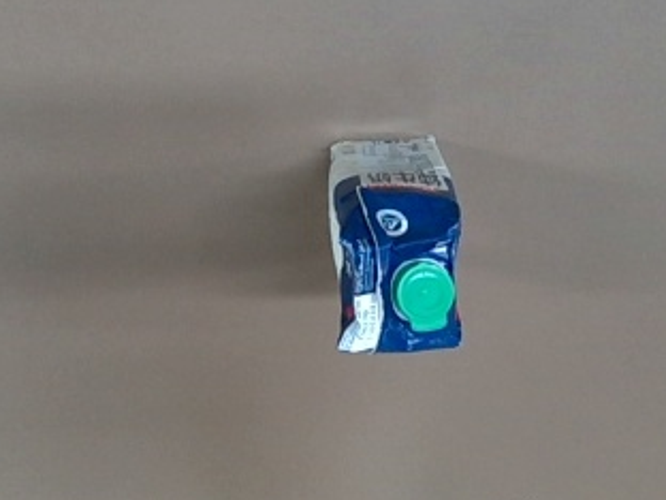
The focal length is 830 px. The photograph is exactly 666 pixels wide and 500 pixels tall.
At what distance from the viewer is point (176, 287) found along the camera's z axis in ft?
2.09

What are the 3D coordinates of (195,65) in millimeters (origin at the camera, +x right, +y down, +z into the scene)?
(-98, -132, 582)

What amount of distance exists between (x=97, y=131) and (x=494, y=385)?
0.36 m

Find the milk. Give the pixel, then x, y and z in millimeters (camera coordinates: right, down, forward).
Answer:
(395,246), at (32, -2, 425)

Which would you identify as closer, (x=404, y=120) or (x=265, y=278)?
(x=404, y=120)

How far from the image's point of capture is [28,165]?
60.6 centimetres

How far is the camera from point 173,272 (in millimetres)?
634

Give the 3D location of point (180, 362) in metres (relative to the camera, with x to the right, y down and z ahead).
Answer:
(-0.122, 0.089, 0.659)

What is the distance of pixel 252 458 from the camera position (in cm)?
68.8

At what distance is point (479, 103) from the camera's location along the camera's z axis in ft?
1.94

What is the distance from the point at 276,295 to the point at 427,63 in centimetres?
20.9

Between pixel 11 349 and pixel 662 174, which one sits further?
pixel 11 349

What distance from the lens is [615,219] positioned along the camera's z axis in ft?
2.03

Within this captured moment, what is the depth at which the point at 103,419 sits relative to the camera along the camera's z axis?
2.222 ft

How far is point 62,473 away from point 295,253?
0.919 ft

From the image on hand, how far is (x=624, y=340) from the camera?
652mm

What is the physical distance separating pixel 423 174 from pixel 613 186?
0.19 meters

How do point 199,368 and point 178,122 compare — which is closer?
point 178,122
